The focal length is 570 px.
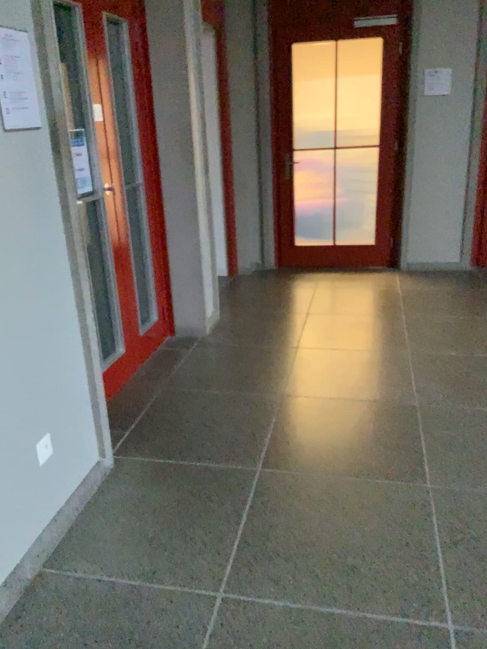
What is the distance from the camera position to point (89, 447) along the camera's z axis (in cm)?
234

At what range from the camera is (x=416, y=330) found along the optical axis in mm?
3837

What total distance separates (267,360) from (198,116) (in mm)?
1627

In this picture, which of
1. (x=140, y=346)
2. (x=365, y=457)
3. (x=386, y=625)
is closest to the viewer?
(x=386, y=625)

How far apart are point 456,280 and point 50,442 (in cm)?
390

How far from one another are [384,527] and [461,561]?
0.91 ft

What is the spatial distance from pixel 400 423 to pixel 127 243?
1820 millimetres

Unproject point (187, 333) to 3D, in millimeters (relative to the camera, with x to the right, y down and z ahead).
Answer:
(-385, 62, 3931)

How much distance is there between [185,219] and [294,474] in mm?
1953

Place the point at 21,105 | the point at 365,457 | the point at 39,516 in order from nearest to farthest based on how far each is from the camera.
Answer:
the point at 21,105, the point at 39,516, the point at 365,457

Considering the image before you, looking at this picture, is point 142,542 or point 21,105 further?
point 142,542

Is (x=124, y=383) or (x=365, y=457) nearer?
(x=365, y=457)

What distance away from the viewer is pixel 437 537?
200 centimetres

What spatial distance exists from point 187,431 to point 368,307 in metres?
2.12

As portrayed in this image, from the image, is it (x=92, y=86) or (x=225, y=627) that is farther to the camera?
(x=92, y=86)

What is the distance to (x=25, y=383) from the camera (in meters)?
1.87

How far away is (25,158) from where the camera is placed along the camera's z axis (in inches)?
71.8

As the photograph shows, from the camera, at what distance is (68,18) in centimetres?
253

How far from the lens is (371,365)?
3.35 meters

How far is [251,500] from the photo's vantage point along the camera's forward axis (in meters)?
2.23

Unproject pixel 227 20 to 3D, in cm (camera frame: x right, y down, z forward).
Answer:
(-14, -266, 492)

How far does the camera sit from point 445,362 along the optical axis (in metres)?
3.34

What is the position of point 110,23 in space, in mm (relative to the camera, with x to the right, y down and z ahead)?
(-693, -1577, 2940)
